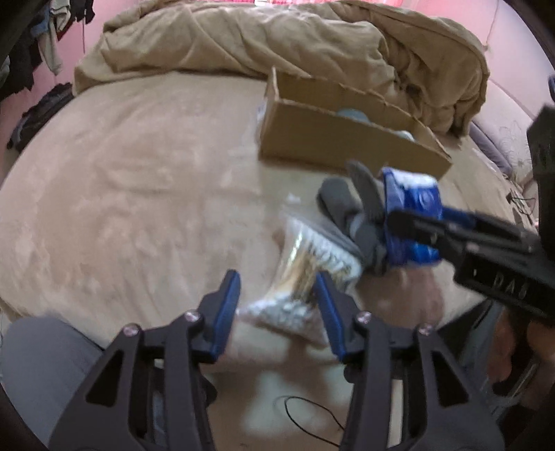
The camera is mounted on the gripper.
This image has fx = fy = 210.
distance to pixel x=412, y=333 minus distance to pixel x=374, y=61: -25.7 cm
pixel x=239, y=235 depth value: 16.8 cm
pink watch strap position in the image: not found
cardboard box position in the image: x=347, y=146
